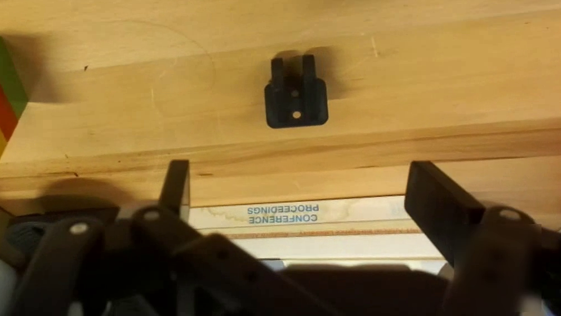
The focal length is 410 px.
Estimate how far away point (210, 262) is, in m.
0.088
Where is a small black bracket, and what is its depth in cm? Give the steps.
Position in the image: (296, 92)
Edge pixels: (264, 93), (326, 89)
Apparent size = √((326 − 264)² + (93 − 89)²) = 62 px
True size ≈ 3.9 cm
Distance from the camera = focal length × true size ÷ apparent size = 410 × 3.9 ÷ 62 = 25.8 cm
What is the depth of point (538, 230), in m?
0.113
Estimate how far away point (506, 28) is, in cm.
23.4
